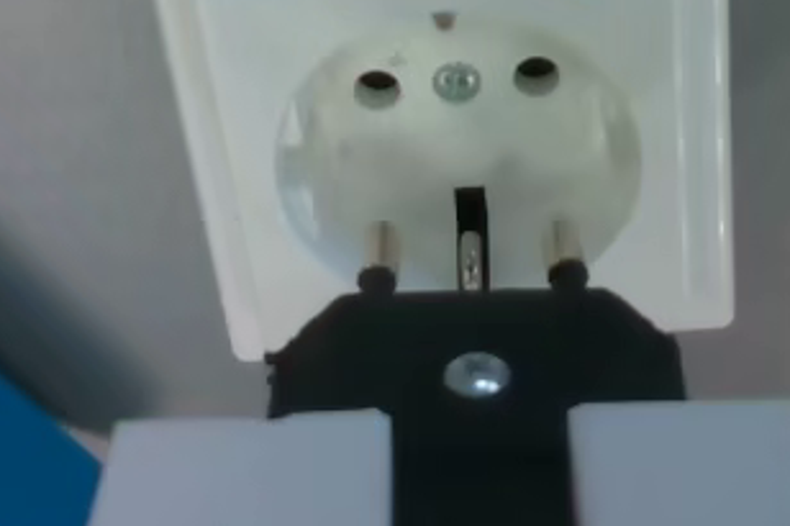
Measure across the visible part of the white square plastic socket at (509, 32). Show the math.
Physical span ~ 5.8 cm
Endpoints: (167, 55), (723, 19)
Span in the image = sqrt((723 - 167)**2 + (55 - 19)**2) = 557 px
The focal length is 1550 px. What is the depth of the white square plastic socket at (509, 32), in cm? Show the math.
Depth = focal length * physical span / span in the image = 1550 * 5.8 / 557 = 16.1 cm
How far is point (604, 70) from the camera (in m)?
0.164
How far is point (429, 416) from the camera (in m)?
0.115
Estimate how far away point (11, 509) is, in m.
0.228
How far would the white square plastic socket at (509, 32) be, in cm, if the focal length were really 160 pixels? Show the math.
Depth = focal length * physical span / span in the image = 160 * 5.8 / 557 = 1.7 cm
